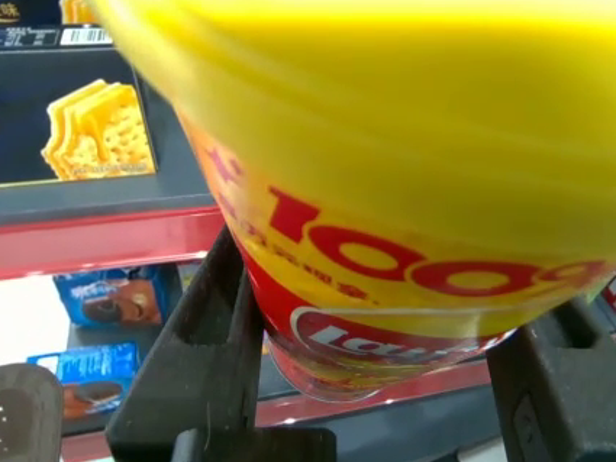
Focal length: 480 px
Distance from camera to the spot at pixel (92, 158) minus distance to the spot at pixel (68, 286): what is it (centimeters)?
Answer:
-30.6 centimetres, approximately.
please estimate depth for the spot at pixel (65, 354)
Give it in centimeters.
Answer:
57.6 centimetres.
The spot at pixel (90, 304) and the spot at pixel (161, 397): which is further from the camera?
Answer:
I think the spot at pixel (90, 304).
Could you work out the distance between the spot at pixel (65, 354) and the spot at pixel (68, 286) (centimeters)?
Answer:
About 10.5 centimetres, straight-line.
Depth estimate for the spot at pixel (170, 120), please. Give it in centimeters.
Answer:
It's about 38.5 centimetres away.
